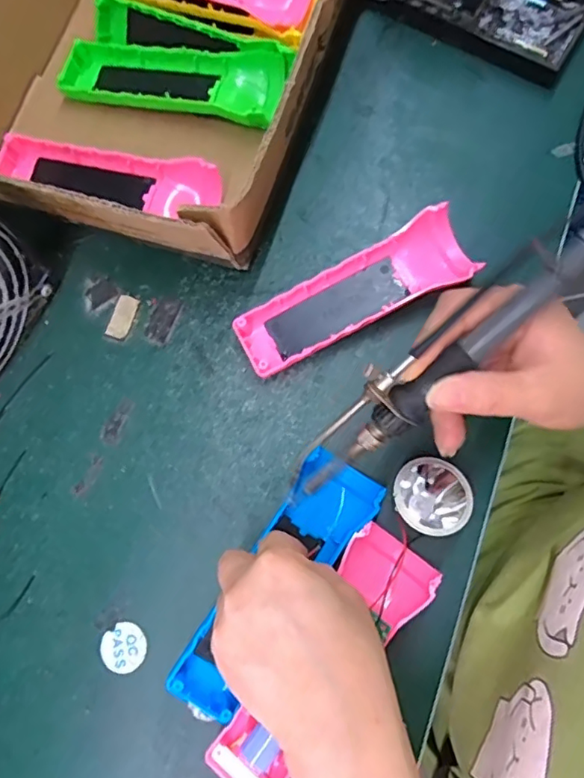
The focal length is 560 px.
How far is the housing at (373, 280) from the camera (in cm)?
35.7
